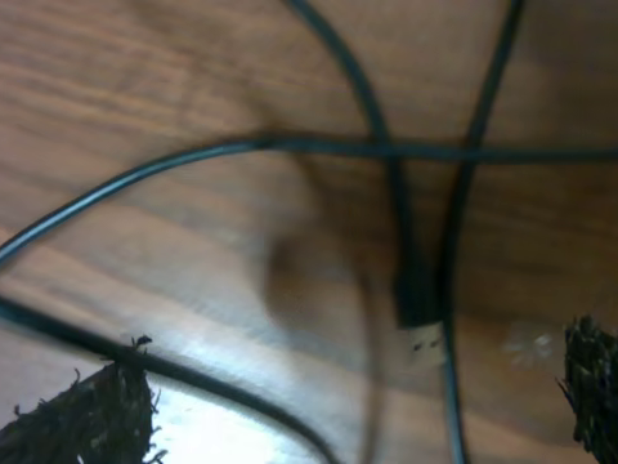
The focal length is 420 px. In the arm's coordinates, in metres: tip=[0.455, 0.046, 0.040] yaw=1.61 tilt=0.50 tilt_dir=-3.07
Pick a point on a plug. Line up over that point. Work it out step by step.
Plug: at (417, 297)
Going straight down, the gripper lands at: (344, 342)
Offset right in the image ~ 0.025 m
Offset up in the image ~ 0.016 m
Image right, in the arm's axes = (cos(yaw), sin(yaw)) = (cos(1.61), sin(1.61)) = (-0.039, 0.999)
Image up, in the arm's axes = (-sin(yaw), cos(yaw)) = (-0.999, -0.039)
Move = offset right * image right + offset up * image up = 0.025 * (-0.039, 0.999) + 0.016 * (-0.999, -0.039) = (-0.017, 0.024) m
New position = tip + move = (0.455, 0.046) + (-0.017, 0.024) = (0.438, 0.070) m
Length of the move = sqrt((-0.017)**2 + 0.024**2) = 0.029 m
Already lined up (within 0.02 m)? 0.029 >= 0.02, so no
